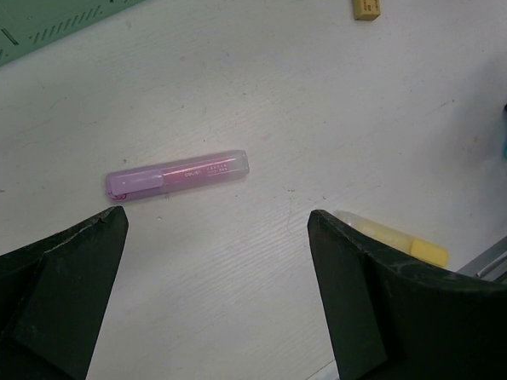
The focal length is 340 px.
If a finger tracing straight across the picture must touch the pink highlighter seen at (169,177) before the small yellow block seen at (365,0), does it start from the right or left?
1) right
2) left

2)

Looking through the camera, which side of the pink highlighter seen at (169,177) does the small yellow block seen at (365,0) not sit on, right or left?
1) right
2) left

2)

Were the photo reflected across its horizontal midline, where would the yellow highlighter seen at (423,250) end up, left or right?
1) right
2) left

1)

